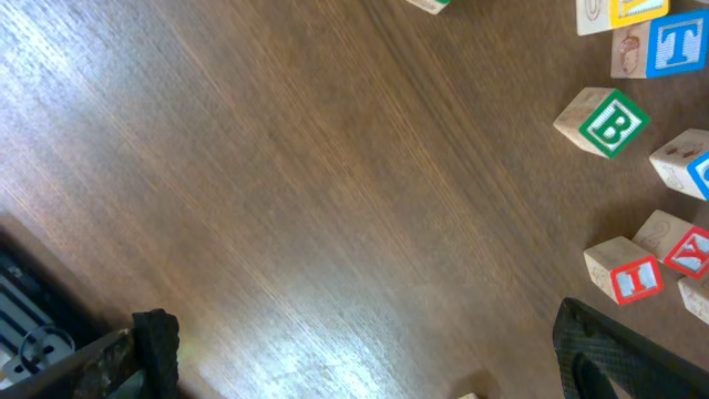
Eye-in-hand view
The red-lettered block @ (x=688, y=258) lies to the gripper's right.
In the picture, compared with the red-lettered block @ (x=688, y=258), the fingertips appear lower.
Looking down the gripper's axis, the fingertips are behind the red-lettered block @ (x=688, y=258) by 12.5 centimetres.
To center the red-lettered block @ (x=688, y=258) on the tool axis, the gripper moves 22.1 centimetres to the right and 6.6 centimetres down.
